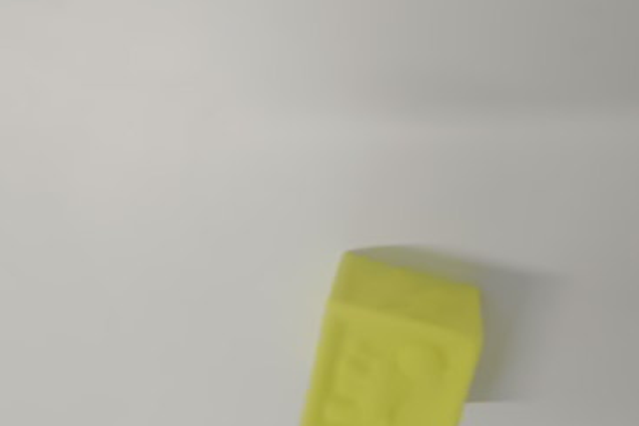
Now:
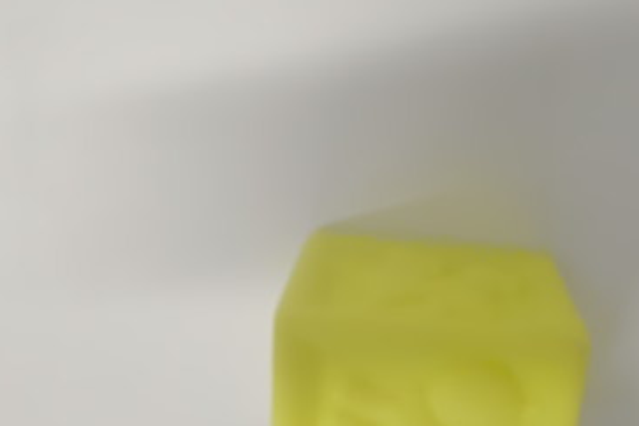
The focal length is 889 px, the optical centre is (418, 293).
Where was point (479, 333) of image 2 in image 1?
[428, 328]
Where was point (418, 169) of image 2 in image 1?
[410, 226]
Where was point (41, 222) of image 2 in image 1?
[183, 220]
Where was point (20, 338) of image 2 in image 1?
[156, 285]
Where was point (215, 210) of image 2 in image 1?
[287, 229]
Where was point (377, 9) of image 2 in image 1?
[401, 133]
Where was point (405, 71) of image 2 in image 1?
[411, 169]
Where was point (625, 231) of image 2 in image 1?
[524, 280]
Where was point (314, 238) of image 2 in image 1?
[343, 256]
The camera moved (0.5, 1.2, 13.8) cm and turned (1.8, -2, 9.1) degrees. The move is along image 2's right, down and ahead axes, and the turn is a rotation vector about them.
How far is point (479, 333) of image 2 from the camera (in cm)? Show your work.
Match in image 1: (428, 328)
Lens distortion: small
Without the rotation = (428, 328) rotated by (-1.8, 2, -9.1) degrees = (467, 351)
Parallax in y = 351 − 333 = 18 px
Pixels from centre = 351 − 293 = 58 px
Depth = (focal length × move down − pixels from centre × move ahead) / parallax = (889 × 1.2 − 58 × 13.8) / 18 = (1066.8 − 800.4) / 18 = 266.4 / 18 = 14.8 cm
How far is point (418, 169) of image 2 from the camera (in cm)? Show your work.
Match in image 1: (410, 226)
Lens distortion: small
Without the rotation = (410, 226) rotated by (-1.8, 2, -9.1) degrees = (433, 254)
Parallax in y = 254 − 169 = 85 px
Pixels from centre = 254 − 293 = -39 px
Depth = (focal length × move down − pixels from centre × move ahead) / parallax = (889 × 1.2 − (-39) × 13.8) / 85 = (1066.8 − (-538.2)) / 85 = 1605 / 85 = 18.9 cm
